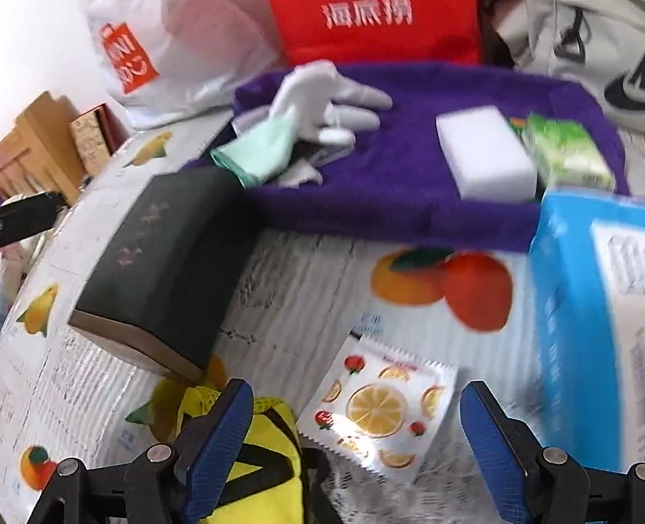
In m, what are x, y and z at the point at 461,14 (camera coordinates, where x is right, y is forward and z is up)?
(0.126, 0.252, 0.249)

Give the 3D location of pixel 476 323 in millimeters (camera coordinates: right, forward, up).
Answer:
(82, 168, -32)

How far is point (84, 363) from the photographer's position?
0.710 feet

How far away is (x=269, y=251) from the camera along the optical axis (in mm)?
232

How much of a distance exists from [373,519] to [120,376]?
0.619 feet

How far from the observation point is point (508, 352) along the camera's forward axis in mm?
154

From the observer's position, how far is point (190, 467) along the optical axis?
65mm

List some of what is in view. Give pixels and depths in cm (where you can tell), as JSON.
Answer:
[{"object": "fruit-print sachet", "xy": [377, 417], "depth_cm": 15.2}, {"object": "purple towel", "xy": [407, 184]}, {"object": "dark green book", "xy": [166, 263], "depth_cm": 16.3}, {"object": "white sponge", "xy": [482, 149], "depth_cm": 19.6}, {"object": "green tissue pack", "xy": [566, 149], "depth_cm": 18.4}, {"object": "yellow pouch", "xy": [250, 495], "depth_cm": 13.0}]

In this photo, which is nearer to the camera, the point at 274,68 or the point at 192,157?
the point at 192,157

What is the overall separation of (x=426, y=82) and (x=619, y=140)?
0.191 meters

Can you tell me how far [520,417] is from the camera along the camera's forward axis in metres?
0.134

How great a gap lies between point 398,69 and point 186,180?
0.236 meters

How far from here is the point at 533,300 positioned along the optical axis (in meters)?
0.166

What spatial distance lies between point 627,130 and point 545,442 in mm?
346

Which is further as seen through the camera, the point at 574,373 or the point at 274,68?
the point at 274,68

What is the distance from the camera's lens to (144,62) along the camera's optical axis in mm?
314

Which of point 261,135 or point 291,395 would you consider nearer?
point 291,395

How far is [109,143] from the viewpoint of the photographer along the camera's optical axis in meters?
0.690
